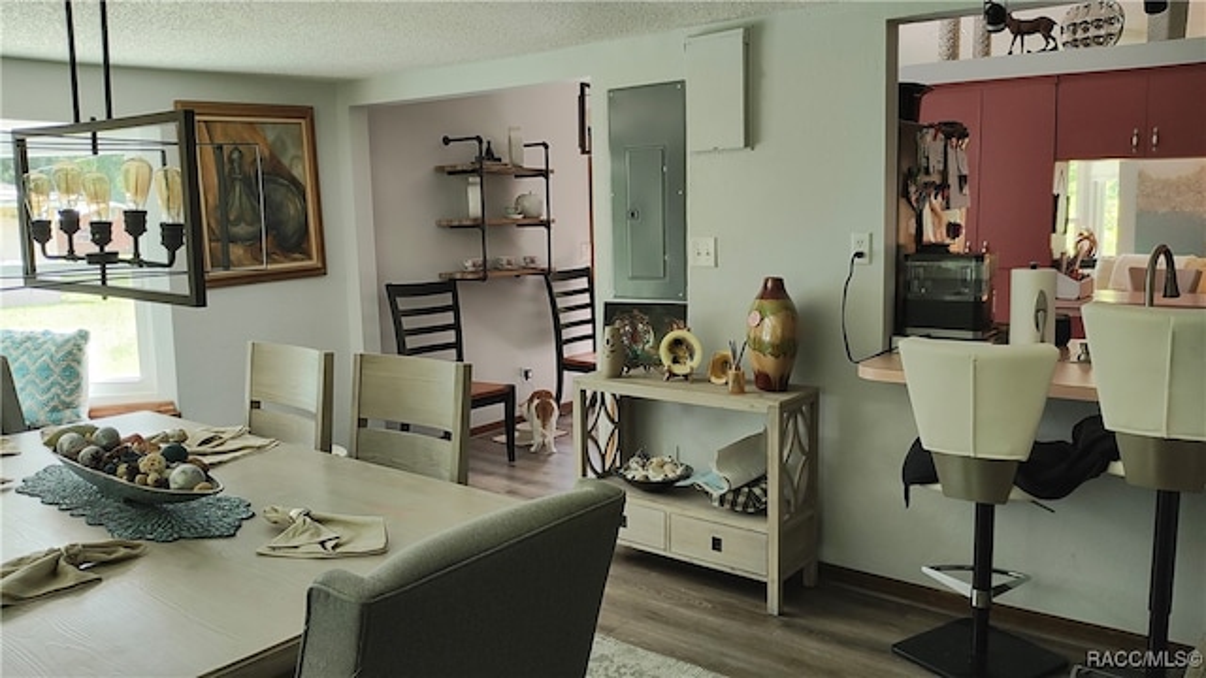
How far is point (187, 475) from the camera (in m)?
1.90
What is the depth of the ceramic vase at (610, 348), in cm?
364.8
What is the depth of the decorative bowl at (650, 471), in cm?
358.2
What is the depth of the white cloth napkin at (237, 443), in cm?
253.5
